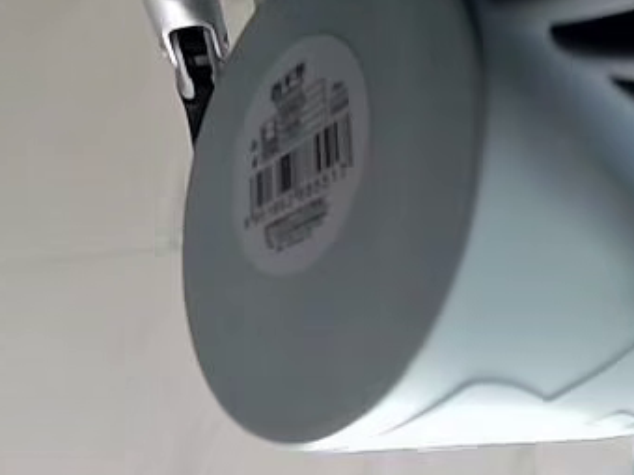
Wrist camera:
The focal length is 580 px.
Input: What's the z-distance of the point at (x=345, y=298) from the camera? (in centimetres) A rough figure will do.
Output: About 8 centimetres.
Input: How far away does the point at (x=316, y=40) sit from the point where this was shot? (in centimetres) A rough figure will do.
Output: About 9 centimetres.
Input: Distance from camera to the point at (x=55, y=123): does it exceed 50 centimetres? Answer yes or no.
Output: Yes.
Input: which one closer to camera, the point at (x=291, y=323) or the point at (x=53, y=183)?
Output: The point at (x=291, y=323).
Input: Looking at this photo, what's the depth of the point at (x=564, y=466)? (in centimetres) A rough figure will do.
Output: About 123 centimetres.
